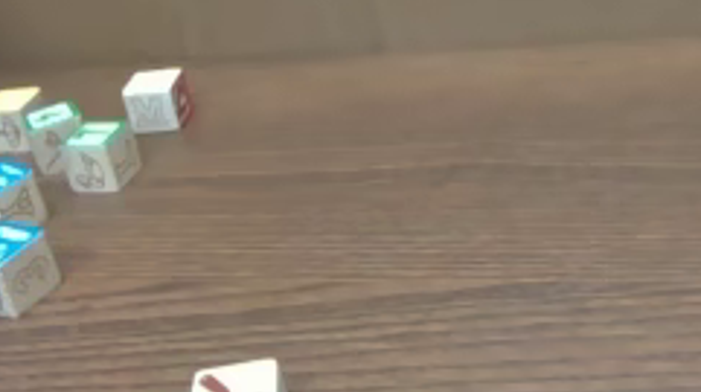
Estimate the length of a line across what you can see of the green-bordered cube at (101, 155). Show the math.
Real size ≈ 3.9 cm
Endpoints: (99, 122), (105, 191)
Size in the image = √((105 - 99)² + (191 - 122)²) = 69 px
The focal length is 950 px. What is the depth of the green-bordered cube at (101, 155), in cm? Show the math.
Depth = focal length × real size / size in the image = 950 × 3.9 / 69 = 53.7 cm
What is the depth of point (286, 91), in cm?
61.8
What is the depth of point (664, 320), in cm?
37.4
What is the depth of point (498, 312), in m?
0.393
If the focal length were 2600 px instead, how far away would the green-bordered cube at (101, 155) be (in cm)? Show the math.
Depth = focal length × real size / size in the image = 2600 × 3.9 / 69 = 147.0 cm
